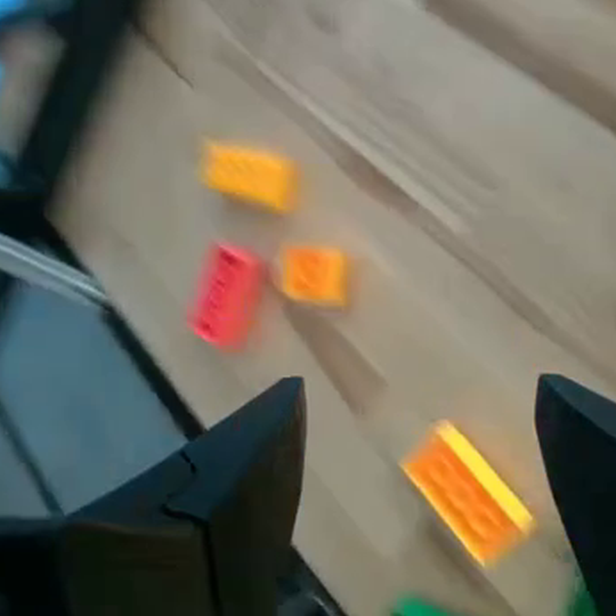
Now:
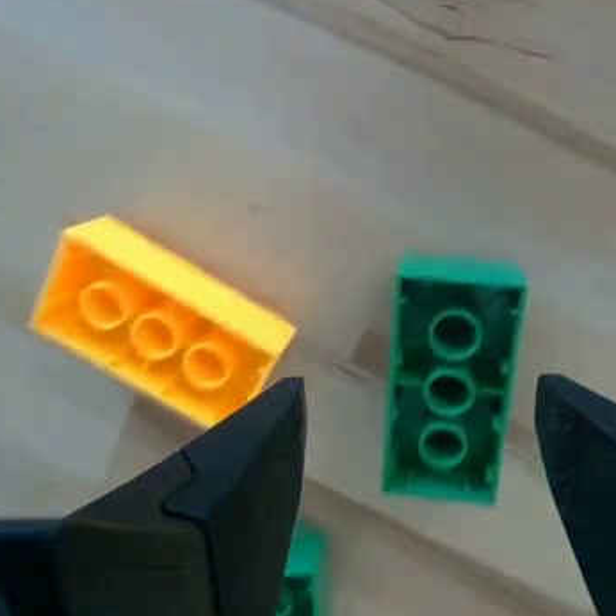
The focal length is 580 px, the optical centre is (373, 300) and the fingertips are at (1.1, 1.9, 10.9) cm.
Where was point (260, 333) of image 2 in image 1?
[513, 512]
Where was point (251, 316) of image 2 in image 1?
[510, 500]
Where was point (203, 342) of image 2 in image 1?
[483, 505]
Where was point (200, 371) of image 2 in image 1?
[476, 521]
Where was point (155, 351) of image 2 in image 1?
[457, 502]
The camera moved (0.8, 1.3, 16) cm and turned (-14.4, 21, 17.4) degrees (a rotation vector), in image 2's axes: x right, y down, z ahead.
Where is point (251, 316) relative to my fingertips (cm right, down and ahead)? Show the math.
In image 1: (510, 500)
Lens distortion: small
Corrected for the turn = (510, 500) rotated by (14.4, -21, -17.4) degrees = (324, 329)
Disparity in x = 324 - 251 = 73 px
Pixels from centre = 324 - 373 = -49 px
Depth = (focal length * move right - pixels from centre * move ahead) / disparity = (580 * 0.8 - (-49) * 16) / 73 = (464 - (-784)) / 73 = 1248 / 73 = 17.1 cm
Right of the camera = (x - centre x) * depth / focal length = (251 - 373) * 17.1 / 580 = -3.6 cm
Down from the camera = (y - centre y) * depth / focal length = (316 - 300) * 17.1 / 580 = 0.5 cm
Offset = (right, down, depth) - fingertips = (-3.6, 0.5, 17.1) - (1.1, 1.9, 10.9) = (-4.7, -1.4, 6.2) cm
Would closing now pinch that exact spot? no
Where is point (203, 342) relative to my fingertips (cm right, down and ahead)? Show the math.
In image 1: (483, 505)
Lens distortion: small
Corrected for the turn = (483, 505) rotated by (14.4, -21, -17.4) degrees = (302, 343)
Disparity in x = 302 - 203 = 99 px
Pixels from centre = 302 - 373 = -71 px
Depth = (focal length * move right - pixels from centre * move ahead) / disparity = (580 * 0.8 - (-71) * 16) / 99 = (464 - (-1136)) / 99 = 1600 / 99 = 16.2 cm
Right of the camera = (x - centre x) * depth / focal length = (203 - 373) * 16.2 / 580 = -4.7 cm
Down from the camera = (y - centre y) * depth / focal length = (342 - 300) * 16.2 / 580 = 1.2 cm
Offset = (right, down, depth) - fingertips = (-4.7, 1.2, 16.2) - (1.1, 1.9, 10.9) = (-5.8, -0.7, 5.3) cm
Would closing now pinch that exact spot? no
